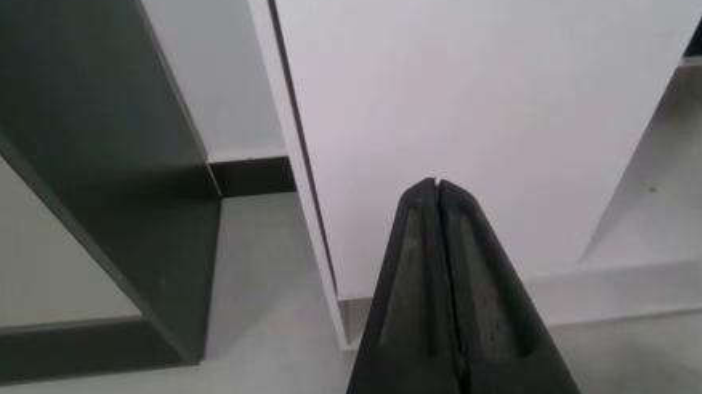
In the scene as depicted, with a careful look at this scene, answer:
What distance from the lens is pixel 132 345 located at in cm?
55.0

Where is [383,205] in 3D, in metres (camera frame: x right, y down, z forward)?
(0.024, 0.006, 0.366)

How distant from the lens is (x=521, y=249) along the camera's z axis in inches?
16.61

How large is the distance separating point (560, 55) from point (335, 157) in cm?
14.2

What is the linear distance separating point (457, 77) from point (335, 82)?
0.067 meters

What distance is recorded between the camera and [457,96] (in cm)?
29.6

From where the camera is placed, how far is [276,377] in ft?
1.793

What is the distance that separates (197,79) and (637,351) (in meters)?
0.552

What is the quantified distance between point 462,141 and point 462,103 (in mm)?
31

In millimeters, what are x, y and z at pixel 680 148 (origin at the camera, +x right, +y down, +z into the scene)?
(346, -52, 521)

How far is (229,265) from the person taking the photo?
0.639 m

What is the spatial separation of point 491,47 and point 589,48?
5.6 cm

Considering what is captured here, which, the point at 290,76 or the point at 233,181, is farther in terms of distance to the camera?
the point at 233,181

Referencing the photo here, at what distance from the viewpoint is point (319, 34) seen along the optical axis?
26.2cm

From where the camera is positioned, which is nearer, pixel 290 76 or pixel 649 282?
pixel 290 76

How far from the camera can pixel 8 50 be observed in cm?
31.7

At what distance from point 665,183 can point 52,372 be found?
0.651m

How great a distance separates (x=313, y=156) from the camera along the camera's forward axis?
0.325 m

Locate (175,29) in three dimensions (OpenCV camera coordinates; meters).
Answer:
(-0.169, -0.163, 0.530)

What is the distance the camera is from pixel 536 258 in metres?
0.434

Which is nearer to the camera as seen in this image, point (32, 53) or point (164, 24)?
point (32, 53)
